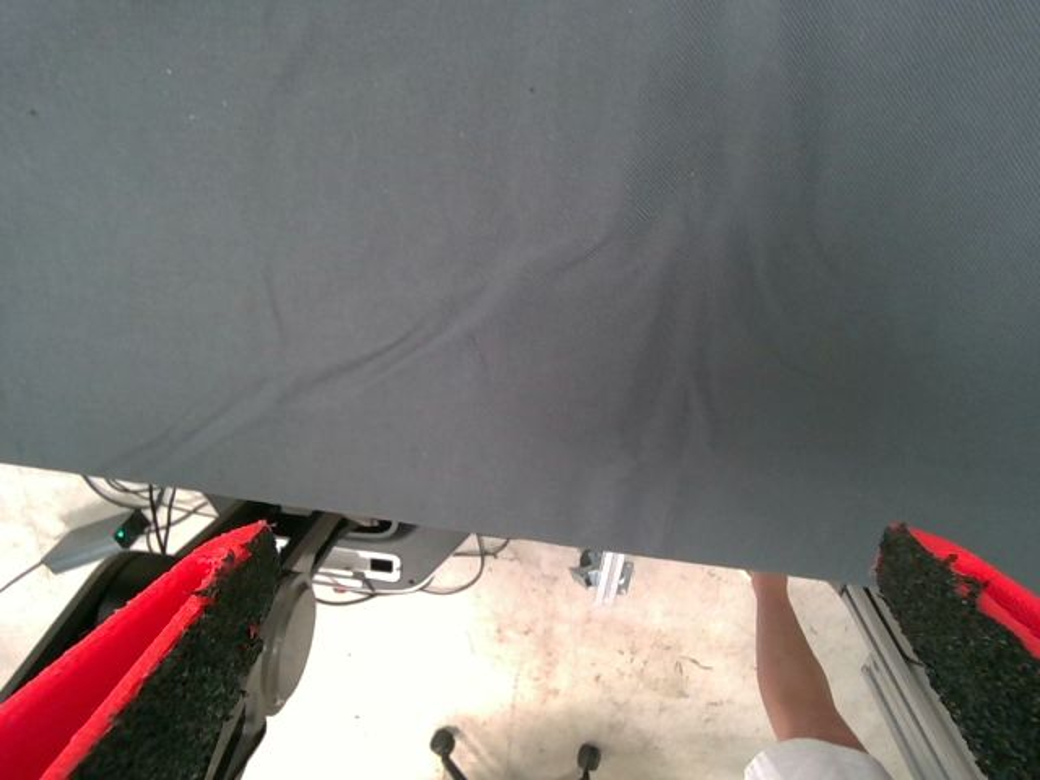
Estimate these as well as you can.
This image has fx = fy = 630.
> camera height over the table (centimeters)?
21
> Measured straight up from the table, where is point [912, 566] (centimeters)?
14
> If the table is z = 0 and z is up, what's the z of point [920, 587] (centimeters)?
15
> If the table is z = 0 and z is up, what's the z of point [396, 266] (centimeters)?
0
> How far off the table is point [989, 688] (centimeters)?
16
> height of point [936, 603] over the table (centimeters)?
15
